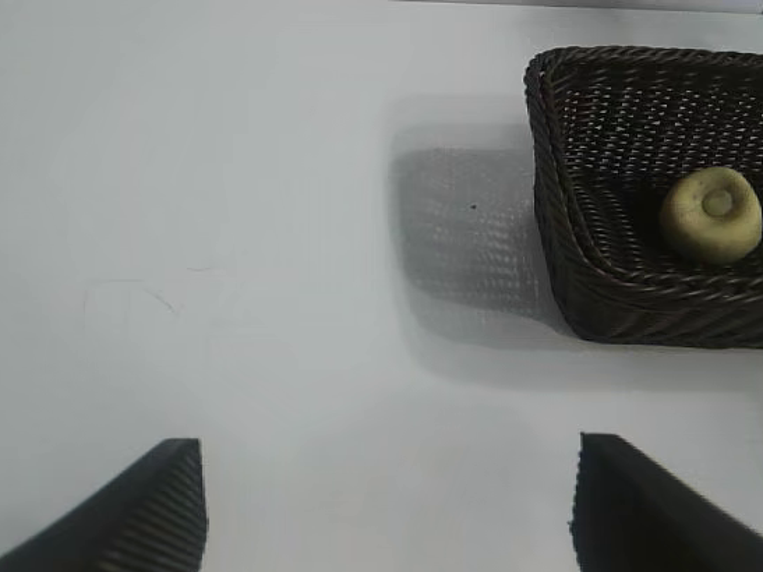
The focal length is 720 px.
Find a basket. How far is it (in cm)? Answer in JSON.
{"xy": [628, 119], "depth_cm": 48.0}
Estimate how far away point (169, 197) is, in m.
0.485
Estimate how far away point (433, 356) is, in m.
0.425
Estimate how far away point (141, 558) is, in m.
0.092
